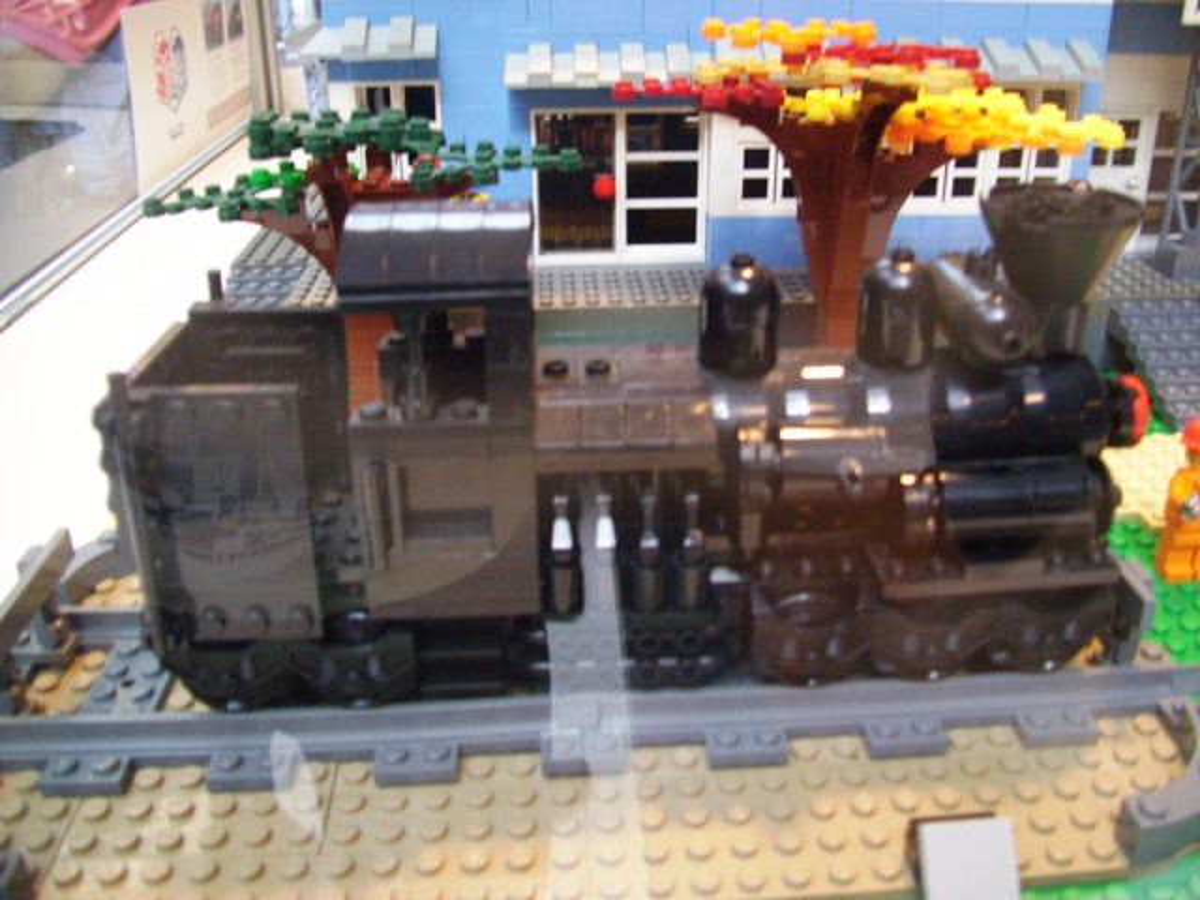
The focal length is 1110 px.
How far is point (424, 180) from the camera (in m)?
0.285
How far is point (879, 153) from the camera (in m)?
0.280
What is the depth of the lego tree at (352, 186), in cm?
33.5
